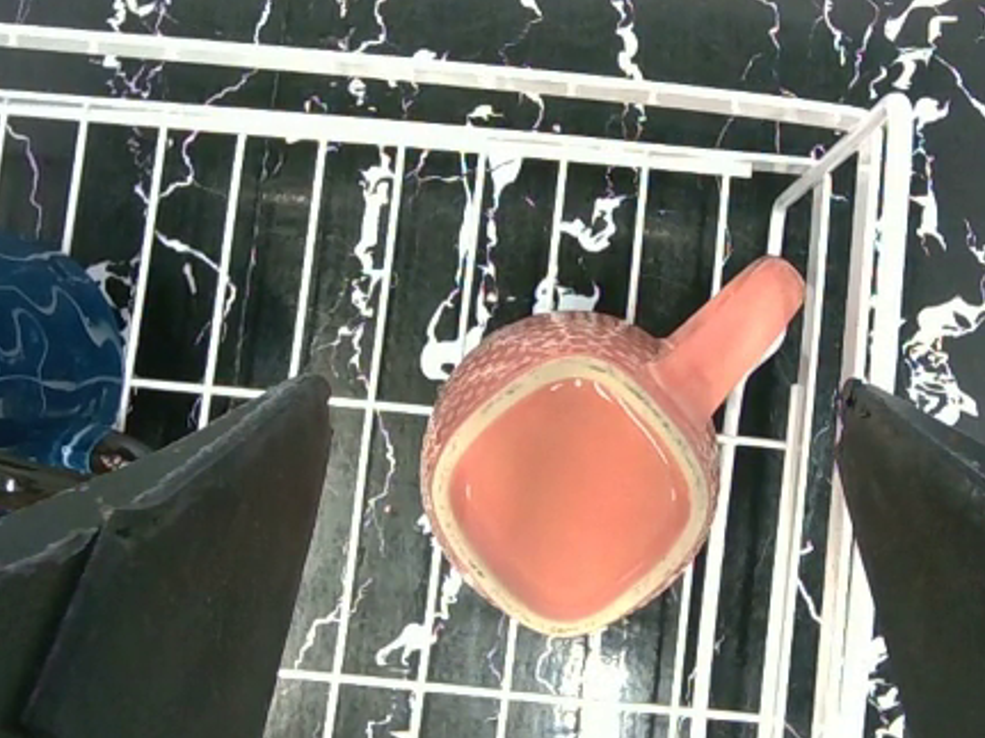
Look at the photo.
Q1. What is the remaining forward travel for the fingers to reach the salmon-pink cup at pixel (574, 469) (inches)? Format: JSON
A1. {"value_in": 0.2}

